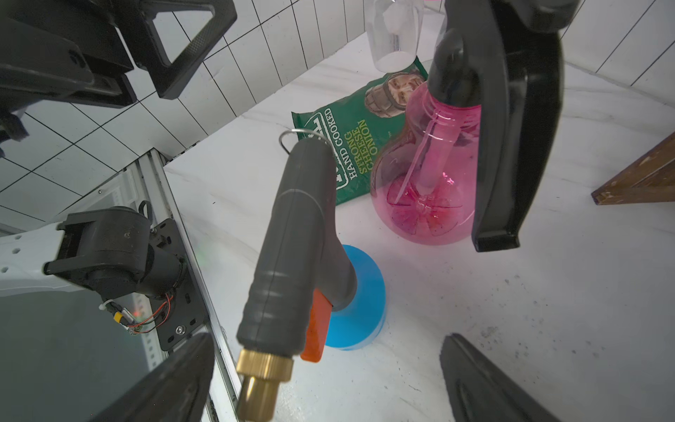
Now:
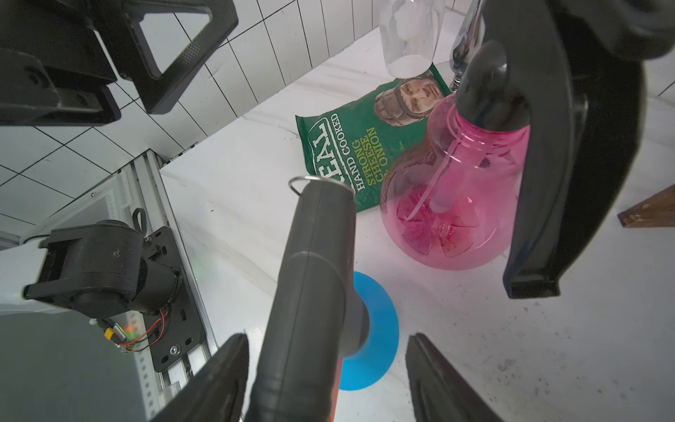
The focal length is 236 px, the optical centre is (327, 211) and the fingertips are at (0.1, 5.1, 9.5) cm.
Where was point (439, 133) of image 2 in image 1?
[418, 115]
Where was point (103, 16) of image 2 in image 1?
[122, 14]
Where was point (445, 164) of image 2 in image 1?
[425, 142]
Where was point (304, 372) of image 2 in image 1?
[291, 273]
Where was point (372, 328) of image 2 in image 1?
[359, 290]
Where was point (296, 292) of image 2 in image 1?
[286, 218]
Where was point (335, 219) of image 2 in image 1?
[318, 167]
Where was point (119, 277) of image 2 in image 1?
[130, 256]
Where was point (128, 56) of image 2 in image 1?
[143, 47]
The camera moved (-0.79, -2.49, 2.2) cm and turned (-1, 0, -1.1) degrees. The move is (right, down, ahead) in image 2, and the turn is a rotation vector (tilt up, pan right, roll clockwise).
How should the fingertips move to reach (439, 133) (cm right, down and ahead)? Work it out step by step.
Same point in image 1: (418, 115)
Lens distortion: small
Corrected for the turn = (418, 115) rotated by (1, 0, 1.1) degrees = (421, 112)
Parallax in y = 112 - 133 = -21 px
Pixels from centre = 112 - 211 = -99 px
Depth = (focal length * move down - pixels from centre * move ahead) / parallax = (236 * (-2.49) - (-99) * 2.2) / (-21) = (-587.64 - (-217.8)) / (-21) = -369.84 / (-21) = 17.6 cm
Right of the camera ~ 8.4 cm
Down from the camera ~ -5.5 cm
Offset = (right, down, depth) - fingertips = (8.4, -5.5, 17.6) - (0.1, 5.1, 9.5) = (8.3, -10.6, 8.1) cm
If I closed now, would that point be between the fingertips? no
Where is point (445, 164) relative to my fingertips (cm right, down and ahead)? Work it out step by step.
Same point in image 1: (425, 142)
Lens distortion: small, but non-square pixels can throw off triangulation
Estimated depth ~ 19.0 cm
Right of the camera ~ 9.5 cm
Down from the camera ~ -3.6 cm
Offset = (right, down, depth) - fingertips = (9.5, -3.6, 19.0) - (0.1, 5.1, 9.5) = (9.4, -8.7, 9.5) cm
If I closed now, would that point be between the fingertips? no
